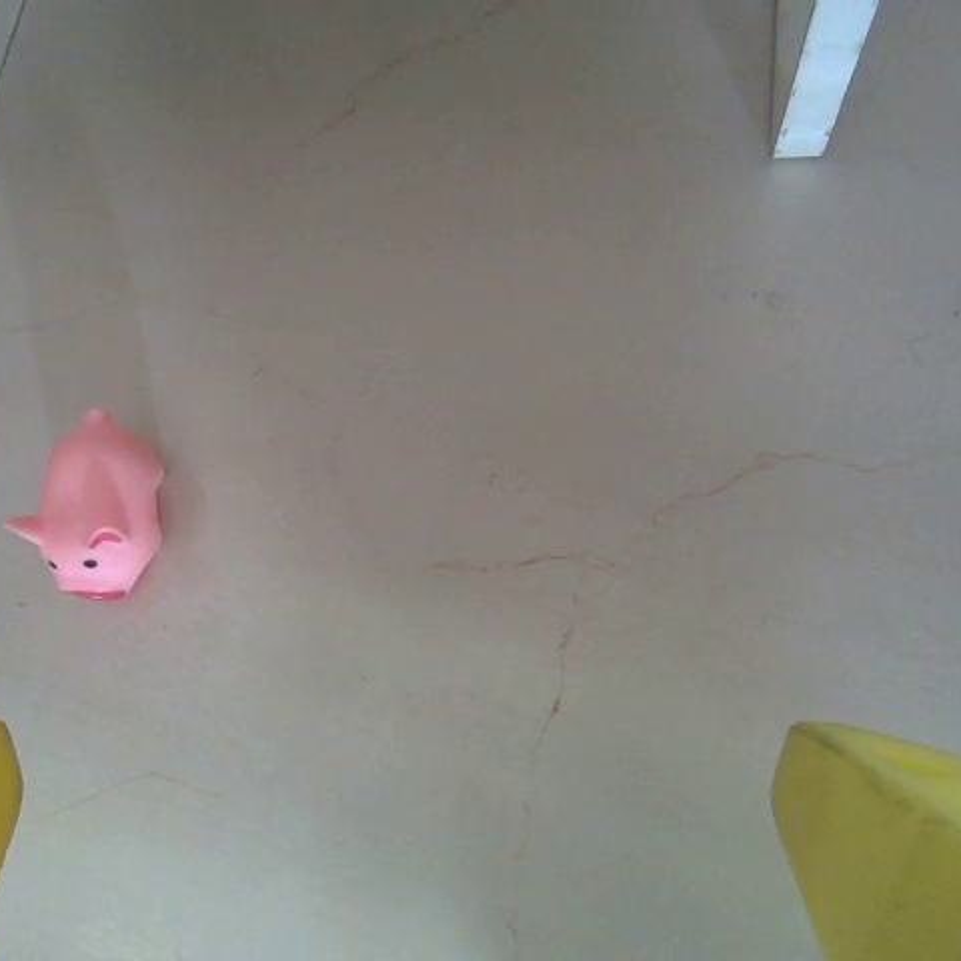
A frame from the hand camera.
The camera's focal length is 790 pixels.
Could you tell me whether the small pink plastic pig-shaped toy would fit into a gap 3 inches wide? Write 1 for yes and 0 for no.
1
